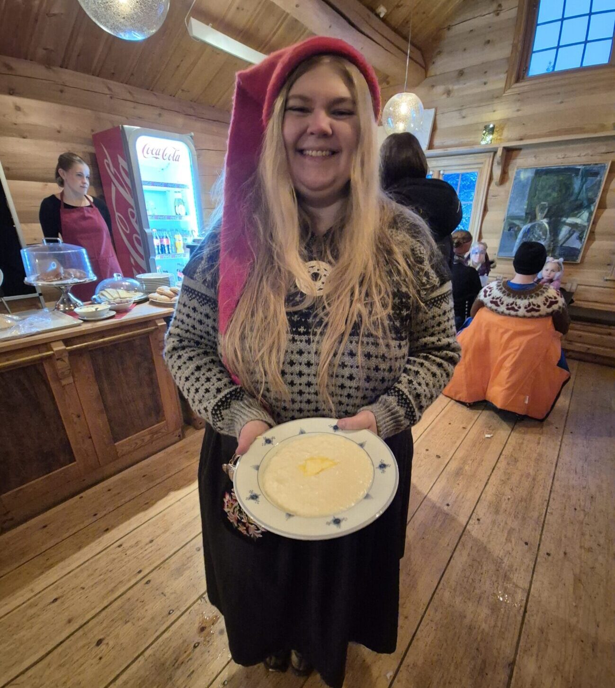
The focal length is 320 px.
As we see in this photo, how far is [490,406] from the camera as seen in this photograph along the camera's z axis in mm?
2561

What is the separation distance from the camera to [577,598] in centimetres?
125

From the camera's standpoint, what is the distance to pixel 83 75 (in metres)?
2.50

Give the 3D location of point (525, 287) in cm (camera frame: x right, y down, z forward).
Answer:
(148, -38, 219)

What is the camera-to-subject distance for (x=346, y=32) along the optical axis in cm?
286

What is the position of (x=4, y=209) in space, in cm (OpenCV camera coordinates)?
(-196, -87, 209)

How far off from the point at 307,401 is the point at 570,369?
356 centimetres

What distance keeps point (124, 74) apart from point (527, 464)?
4.15m

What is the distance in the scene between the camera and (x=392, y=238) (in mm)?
783

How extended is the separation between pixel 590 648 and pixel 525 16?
5060 millimetres

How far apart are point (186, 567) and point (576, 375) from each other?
3.57 meters

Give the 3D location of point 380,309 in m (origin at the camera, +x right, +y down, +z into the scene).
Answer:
(0.17, -0.08, 0.73)

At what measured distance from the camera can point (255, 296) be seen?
0.74 m

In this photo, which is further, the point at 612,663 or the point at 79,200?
the point at 79,200

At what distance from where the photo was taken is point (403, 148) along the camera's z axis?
159 centimetres

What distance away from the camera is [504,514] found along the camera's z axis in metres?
1.60

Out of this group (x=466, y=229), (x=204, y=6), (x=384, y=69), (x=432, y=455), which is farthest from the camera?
(x=466, y=229)

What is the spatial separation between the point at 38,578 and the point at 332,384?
1546 millimetres

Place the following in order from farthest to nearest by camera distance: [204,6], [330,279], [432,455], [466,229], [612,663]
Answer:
[466,229], [204,6], [432,455], [612,663], [330,279]

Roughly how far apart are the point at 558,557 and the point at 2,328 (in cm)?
263

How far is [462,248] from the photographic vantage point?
2.97 metres

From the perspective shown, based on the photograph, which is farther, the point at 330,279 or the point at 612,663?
the point at 612,663

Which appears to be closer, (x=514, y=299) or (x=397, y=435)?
(x=397, y=435)
